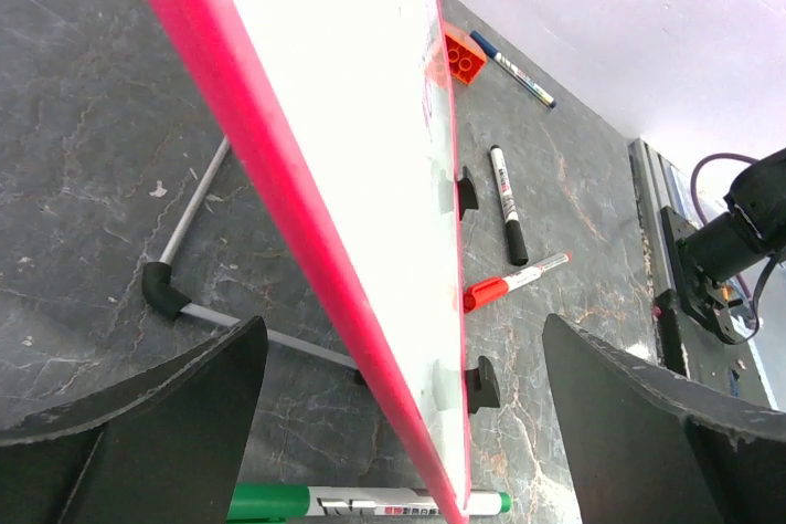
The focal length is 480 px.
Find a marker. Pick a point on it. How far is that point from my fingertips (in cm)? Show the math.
Where the fingertips would meet: pixel (405, 326), depth: about 14.9 cm
Marker: pixel (519, 76), depth: about 60.9 cm
Ahead = object depth - fingertip depth = 60.9 - 14.9 = 46.0 cm
Right of the fingertips: about 13.9 cm
Down from the fingertips: about -26.2 cm
Straight-line distance = sqrt(ahead^2 + right^2 + down^2) = sqrt(46.0^2 + 13.9^2 + (-26.2)^2) = 54.7 cm
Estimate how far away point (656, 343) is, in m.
0.410
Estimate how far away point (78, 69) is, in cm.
24.6
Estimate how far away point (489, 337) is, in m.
0.297
